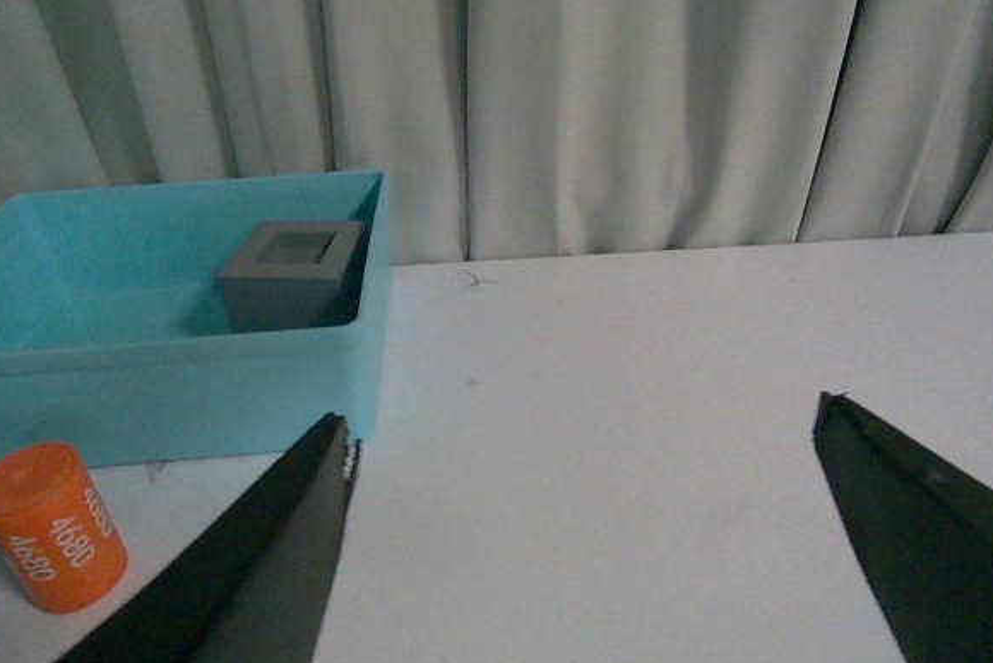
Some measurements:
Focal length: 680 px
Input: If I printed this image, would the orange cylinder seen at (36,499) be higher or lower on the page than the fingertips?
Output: lower
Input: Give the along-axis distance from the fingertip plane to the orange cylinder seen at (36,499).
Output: 5.8 in
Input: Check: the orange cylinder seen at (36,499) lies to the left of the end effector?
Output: yes
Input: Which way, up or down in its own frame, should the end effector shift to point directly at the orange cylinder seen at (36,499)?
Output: down
